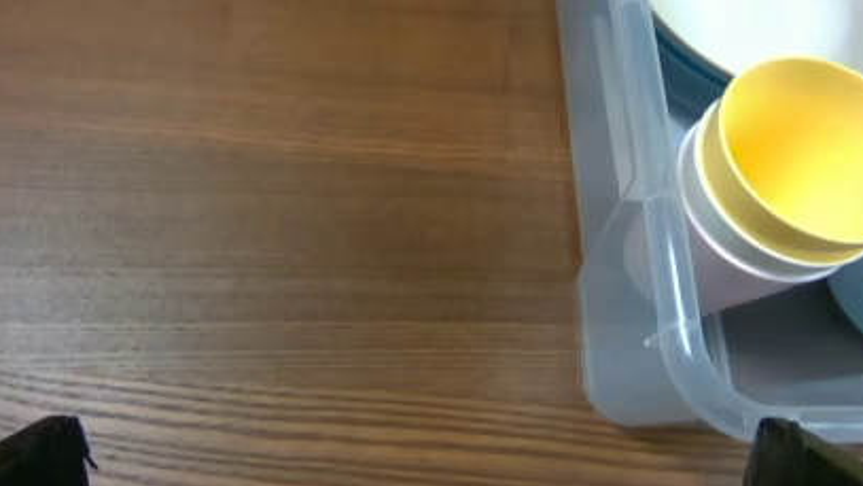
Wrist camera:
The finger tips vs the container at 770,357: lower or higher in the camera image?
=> lower
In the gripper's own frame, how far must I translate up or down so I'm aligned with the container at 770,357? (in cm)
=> 14.3 down
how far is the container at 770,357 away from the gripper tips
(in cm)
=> 30.2
